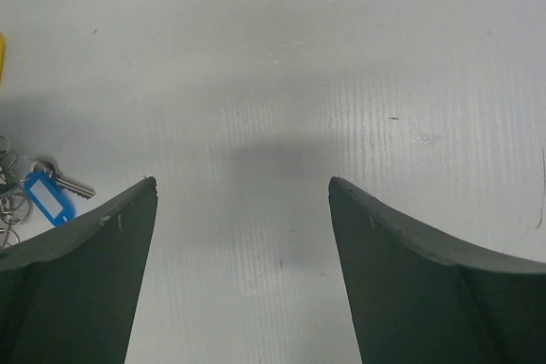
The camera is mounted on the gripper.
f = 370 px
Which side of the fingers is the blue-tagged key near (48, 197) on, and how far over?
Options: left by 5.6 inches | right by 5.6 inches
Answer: left by 5.6 inches
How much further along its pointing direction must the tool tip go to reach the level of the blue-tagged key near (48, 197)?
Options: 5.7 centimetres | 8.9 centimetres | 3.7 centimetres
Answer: 5.7 centimetres
